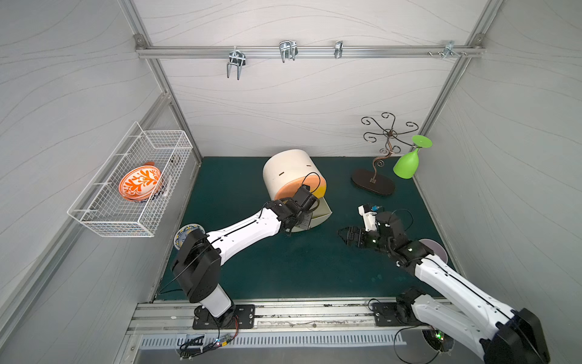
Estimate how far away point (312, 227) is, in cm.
93.0
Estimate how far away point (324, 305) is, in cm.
78.5
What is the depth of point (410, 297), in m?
0.661
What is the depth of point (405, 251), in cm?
59.3
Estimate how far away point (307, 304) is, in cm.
78.5
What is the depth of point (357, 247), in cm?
71.2
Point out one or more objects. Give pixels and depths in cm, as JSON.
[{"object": "green plastic goblet", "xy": [404, 167], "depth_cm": 89.4}, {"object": "brown metal cup stand", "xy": [374, 182], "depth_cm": 111.4}]
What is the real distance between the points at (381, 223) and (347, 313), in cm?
36.6
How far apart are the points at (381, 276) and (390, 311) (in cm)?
11.7
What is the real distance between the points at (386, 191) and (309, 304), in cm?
62.8
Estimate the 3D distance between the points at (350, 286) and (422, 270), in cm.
34.9
